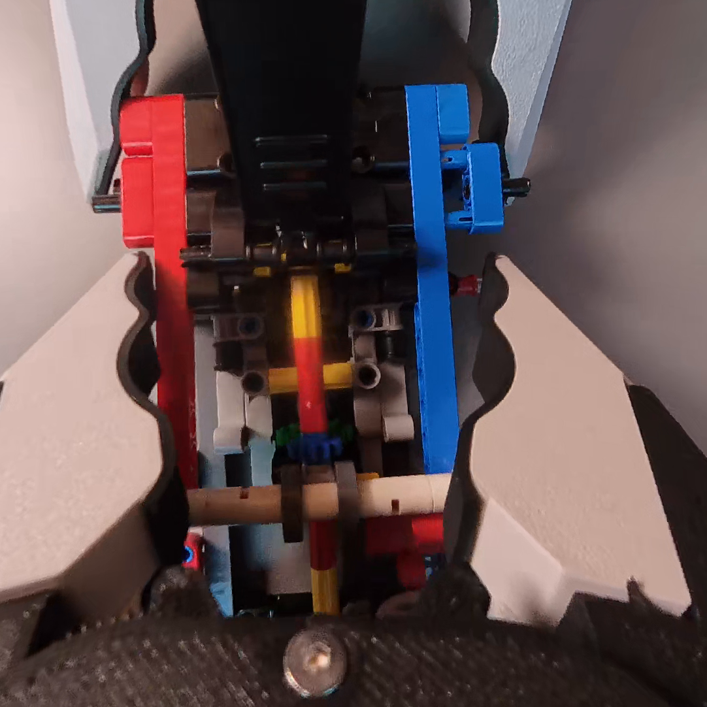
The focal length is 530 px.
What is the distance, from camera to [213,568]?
0.547ft

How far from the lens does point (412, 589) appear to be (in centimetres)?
13.9

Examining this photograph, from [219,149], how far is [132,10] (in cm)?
3.6

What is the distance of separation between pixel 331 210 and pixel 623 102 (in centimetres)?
13.0

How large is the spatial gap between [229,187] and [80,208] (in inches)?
2.98

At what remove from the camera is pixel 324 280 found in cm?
13.8

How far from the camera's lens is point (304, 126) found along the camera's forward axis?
0.092 m

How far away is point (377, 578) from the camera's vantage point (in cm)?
14.0

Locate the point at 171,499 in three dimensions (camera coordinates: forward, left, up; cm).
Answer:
(7.4, 2.6, -2.0)

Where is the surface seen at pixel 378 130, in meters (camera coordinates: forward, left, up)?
(0.130, -0.006, 0.058)

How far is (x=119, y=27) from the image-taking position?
0.364 ft

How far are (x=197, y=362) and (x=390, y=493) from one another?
79mm

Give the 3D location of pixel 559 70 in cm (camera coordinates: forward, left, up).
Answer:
(17.9, -7.0, 9.9)

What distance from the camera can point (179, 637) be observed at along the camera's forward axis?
0.054 meters

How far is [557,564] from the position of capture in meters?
0.067

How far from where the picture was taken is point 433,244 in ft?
0.434
